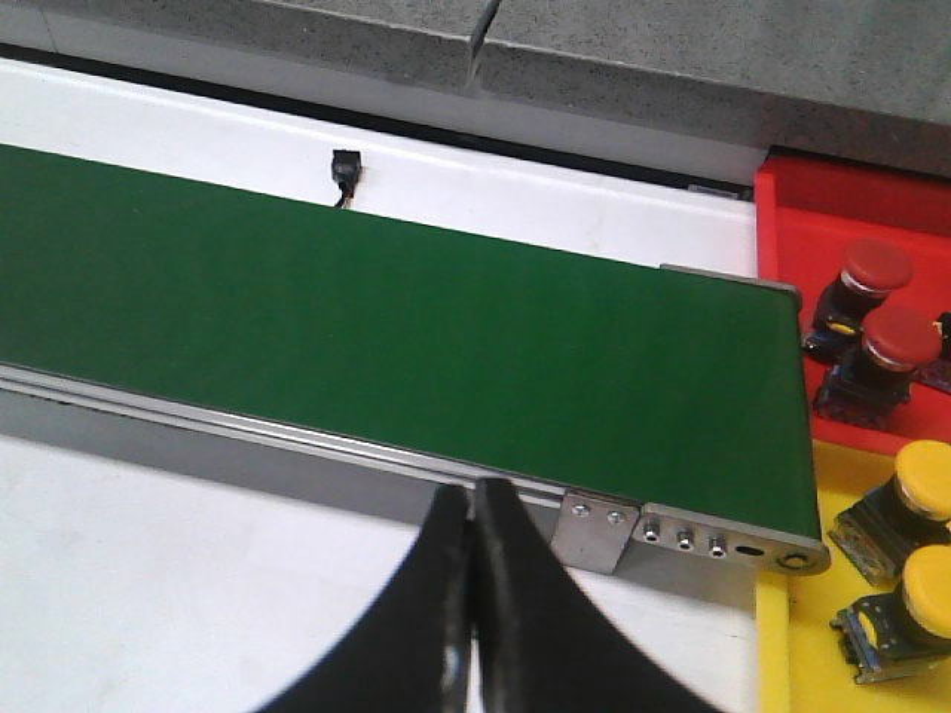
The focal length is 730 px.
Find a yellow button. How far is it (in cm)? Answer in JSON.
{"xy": [923, 464], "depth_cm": 32.8}
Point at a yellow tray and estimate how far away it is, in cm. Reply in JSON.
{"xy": [807, 675], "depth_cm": 34.2}
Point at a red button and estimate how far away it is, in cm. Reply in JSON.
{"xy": [880, 266], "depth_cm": 41.0}
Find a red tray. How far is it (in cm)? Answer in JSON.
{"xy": [818, 207], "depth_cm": 55.3}
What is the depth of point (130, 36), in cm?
59.1
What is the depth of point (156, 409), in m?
0.341
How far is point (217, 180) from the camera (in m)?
0.546
